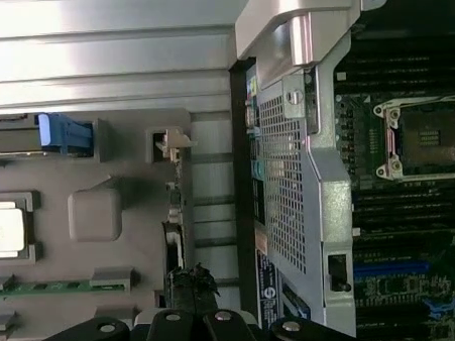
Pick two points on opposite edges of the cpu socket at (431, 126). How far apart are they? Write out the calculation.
Actual size: about 7.4 cm
Endpoints: (430, 97), (434, 179)
Size in pixels = sqrt((434 - 430)^2 + (179 - 97)^2) = 82 px
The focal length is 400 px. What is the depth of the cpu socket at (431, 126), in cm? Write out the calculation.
Distance = focal length * actual size / size in pixels = 400 * 7.4 / 82 = 36.1 cm
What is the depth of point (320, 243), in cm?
20.8
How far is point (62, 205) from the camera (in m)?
0.362
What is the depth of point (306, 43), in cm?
20.8
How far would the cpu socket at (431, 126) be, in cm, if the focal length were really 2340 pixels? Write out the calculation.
Distance = focal length * actual size / size in pixels = 2340 * 7.4 / 82 = 211.2 cm
